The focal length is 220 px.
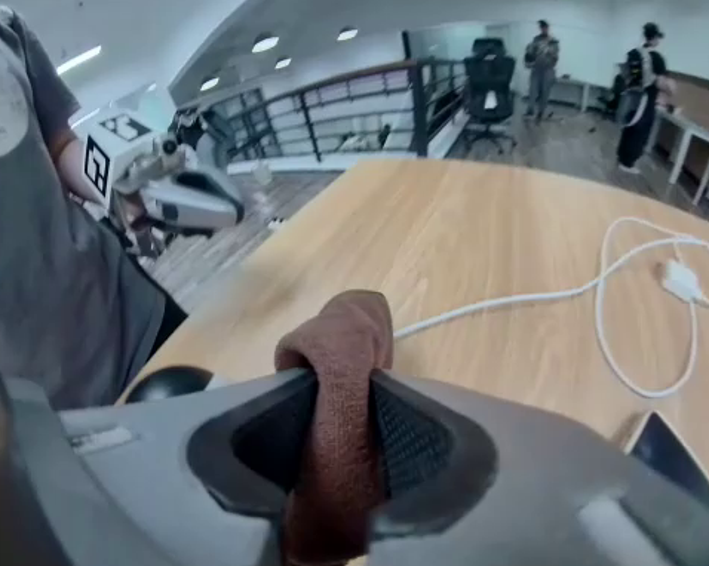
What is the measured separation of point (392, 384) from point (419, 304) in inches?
5.03

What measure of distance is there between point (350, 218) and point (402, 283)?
15.1cm

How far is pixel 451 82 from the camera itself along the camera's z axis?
207.3 centimetres

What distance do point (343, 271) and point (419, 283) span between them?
0.086 meters

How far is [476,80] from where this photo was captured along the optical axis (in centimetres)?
150.9

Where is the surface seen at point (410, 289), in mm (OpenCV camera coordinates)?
(55, 7, 220)

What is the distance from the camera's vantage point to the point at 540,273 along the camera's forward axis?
0.192 meters

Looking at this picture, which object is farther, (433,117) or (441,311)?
(433,117)

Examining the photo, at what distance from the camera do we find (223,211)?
0.608ft

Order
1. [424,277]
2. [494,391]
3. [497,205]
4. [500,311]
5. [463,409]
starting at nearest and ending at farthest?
[463,409] → [494,391] → [500,311] → [424,277] → [497,205]

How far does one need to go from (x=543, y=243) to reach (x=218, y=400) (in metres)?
0.315

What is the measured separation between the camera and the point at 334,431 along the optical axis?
0.089m

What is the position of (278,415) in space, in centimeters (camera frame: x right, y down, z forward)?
(-2.7, 4.9, 7.4)

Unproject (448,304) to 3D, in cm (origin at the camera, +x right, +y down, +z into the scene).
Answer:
(8.7, 2.1, 20.0)

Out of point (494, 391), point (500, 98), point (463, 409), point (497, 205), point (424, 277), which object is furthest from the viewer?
point (500, 98)

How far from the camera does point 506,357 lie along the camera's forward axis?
15.6cm

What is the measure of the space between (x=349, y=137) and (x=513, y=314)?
2895 millimetres

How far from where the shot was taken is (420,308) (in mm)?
204

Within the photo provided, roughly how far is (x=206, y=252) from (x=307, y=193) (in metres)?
1.170

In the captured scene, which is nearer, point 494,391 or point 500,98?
point 494,391

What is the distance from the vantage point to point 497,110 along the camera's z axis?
1657mm

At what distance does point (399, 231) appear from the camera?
0.282 metres
